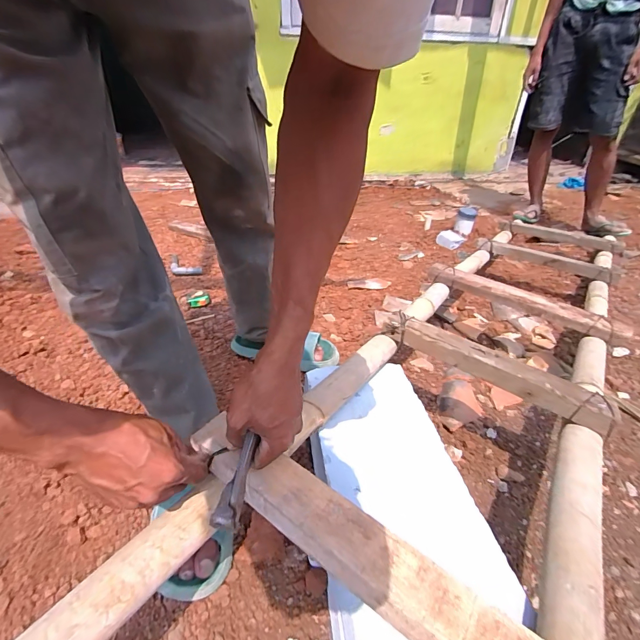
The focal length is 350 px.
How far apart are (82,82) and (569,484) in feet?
2.439

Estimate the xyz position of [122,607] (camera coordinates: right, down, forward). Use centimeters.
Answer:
(-17.4, 25.3, 31.0)

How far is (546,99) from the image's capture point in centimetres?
156.8

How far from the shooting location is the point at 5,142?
32.8 centimetres

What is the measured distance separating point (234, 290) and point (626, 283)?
63.27 inches

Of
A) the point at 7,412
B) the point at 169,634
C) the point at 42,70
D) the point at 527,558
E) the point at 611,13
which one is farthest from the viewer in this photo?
the point at 611,13

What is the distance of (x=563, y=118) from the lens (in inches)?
64.36

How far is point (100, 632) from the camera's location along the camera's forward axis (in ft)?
0.969

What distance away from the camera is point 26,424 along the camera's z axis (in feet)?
0.880

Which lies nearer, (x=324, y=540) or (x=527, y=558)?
(x=324, y=540)

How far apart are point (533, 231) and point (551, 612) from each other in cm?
173.5

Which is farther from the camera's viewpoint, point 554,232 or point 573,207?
point 573,207

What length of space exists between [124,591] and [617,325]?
3.282 ft

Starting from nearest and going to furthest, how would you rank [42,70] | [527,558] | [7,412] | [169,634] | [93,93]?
[7,412] → [42,70] → [93,93] → [169,634] → [527,558]

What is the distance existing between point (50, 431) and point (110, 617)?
0.566 feet

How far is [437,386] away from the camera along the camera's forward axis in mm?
924

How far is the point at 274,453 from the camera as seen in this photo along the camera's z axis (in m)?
0.352

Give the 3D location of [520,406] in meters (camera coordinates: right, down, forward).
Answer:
(0.491, 0.212, 0.862)

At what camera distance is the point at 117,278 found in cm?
43.0

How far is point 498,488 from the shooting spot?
674 mm

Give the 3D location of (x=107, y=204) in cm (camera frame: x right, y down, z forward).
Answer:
(-24.4, -13.2, 40.5)

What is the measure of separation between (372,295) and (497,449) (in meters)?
0.663

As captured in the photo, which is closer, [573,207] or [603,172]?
[603,172]
